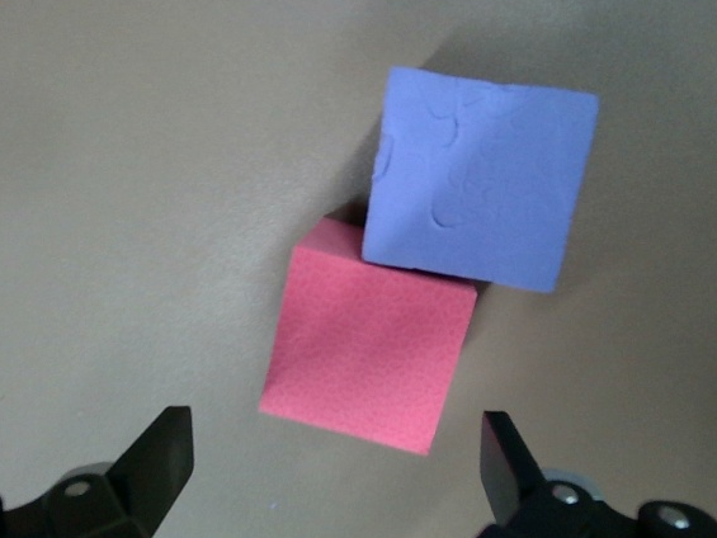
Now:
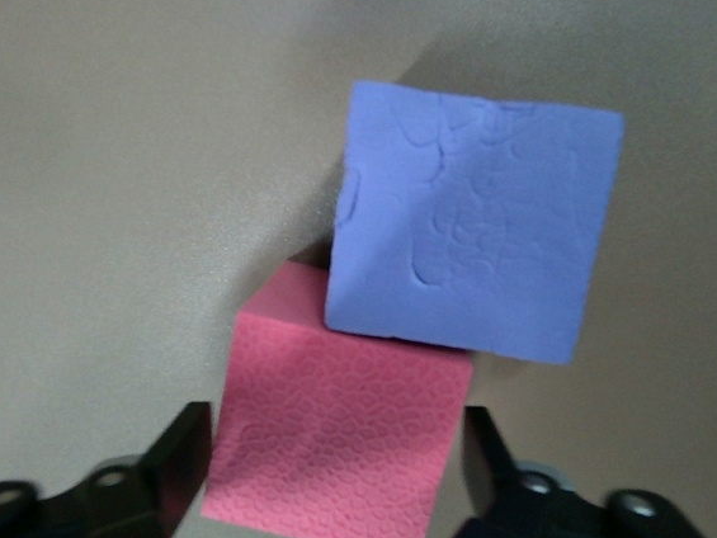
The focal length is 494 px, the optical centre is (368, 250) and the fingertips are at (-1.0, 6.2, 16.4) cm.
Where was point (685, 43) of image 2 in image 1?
[665, 39]
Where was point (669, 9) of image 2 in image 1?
[651, 9]
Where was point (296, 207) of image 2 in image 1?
[332, 172]
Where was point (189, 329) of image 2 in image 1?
[239, 274]
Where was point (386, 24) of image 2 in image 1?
[412, 19]
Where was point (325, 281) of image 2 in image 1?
[362, 225]
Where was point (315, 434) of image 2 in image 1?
[351, 345]
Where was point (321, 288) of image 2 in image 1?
[355, 235]
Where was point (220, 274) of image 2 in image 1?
[266, 228]
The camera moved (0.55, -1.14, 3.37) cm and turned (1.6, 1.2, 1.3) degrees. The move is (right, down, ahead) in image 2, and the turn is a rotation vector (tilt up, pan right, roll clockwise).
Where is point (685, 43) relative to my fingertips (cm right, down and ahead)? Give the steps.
In image 1: (665, 39)
Lens distortion: small
Without the rotation = (665, 39) rotated by (-1.6, -1.2, -1.3) degrees = (643, 51)
Parallax in x = 643 - 685 = -42 px
Pixels from centre = 643 - 368 = 275 px
Depth = (focal length * move right - pixels from centre * move ahead) / parallax = (494 * 0.55 - 275 * 3.37) / (-42) = (271.7 - 926.75) / (-42) = -655.05 / (-42) = 15.6 cm
Right of the camera ~ 10.2 cm
Down from the camera ~ -6.6 cm
From the fingertips = (right, down, depth) - fingertips = (10.2, -6.6, 15.6) - (-1.0, 6.2, 16.4) = (11.2, -12.8, -0.8) cm
Would the fingertips close on that exact spot? no
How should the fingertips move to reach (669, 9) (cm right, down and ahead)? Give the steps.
In image 1: (651, 9)
Lens distortion: small
Without the rotation = (651, 9) rotated by (-1.6, -1.2, -1.3) degrees = (629, 22)
Parallax in x = 629 - 669 = -40 px
Pixels from centre = 629 - 368 = 261 px
Depth = (focal length * move right - pixels from centre * move ahead) / parallax = (494 * 0.55 - 261 * 3.37) / (-40) = (271.7 - 879.57) / (-40) = -607.87 / (-40) = 15.2 cm
Right of the camera ~ 9.4 cm
Down from the camera ~ -7.5 cm
From the fingertips = (right, down, depth) - fingertips = (9.4, -7.5, 15.2) - (-1.0, 6.2, 16.4) = (10.4, -13.7, -1.2) cm
Would the fingertips close on that exact spot? no
